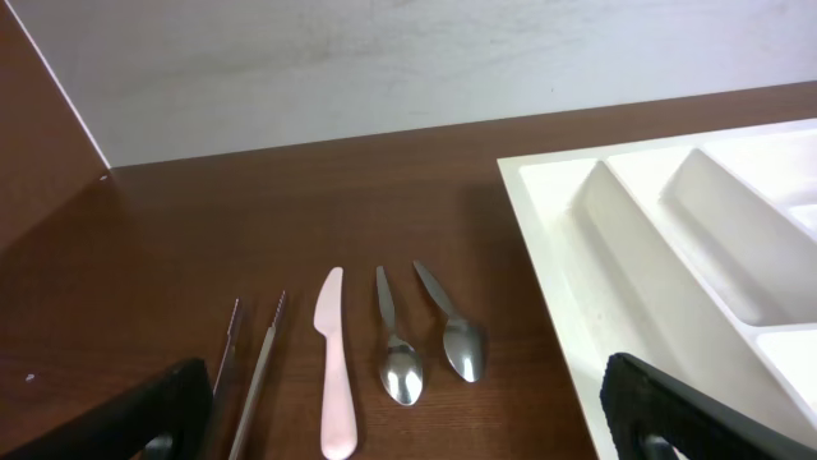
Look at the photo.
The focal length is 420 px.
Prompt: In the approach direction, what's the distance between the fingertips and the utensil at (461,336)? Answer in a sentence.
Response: Measured along the approach axis, the fingertips are short of the utensil at (461,336) by 0.152 m.

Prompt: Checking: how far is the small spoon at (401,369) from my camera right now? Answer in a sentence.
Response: The camera's distance to the small spoon at (401,369) comes out to 0.269 m.

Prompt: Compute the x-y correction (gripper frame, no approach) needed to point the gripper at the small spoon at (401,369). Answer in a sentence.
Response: Aligning the claw with the small spoon at (401,369) in the gripper's own frame takes 0.005 m left and 0.127 m down.

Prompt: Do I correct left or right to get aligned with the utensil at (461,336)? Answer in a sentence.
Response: From the hand's current position, the utensil at (461,336) is to the right.

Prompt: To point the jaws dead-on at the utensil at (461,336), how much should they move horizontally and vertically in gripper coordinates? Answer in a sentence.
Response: In the tool frame, pointing the fingers straight at the utensil at (461,336) calls for a shift of 0.036 m right and 0.117 m down.

